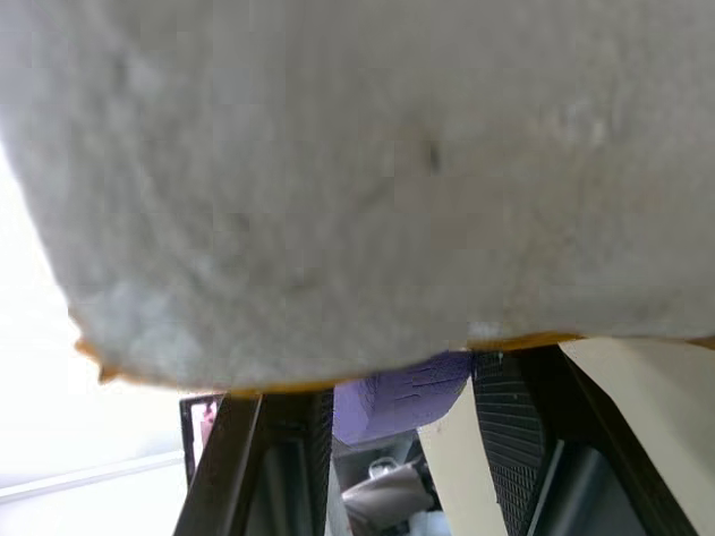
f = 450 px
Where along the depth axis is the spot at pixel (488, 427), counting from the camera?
83 mm.

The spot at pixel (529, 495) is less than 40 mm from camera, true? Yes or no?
No.

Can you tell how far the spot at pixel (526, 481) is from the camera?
66 mm.

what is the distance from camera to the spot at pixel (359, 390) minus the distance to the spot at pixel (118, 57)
43 mm.

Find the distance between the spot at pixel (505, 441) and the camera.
74 mm.

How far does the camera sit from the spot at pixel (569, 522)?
62 mm.

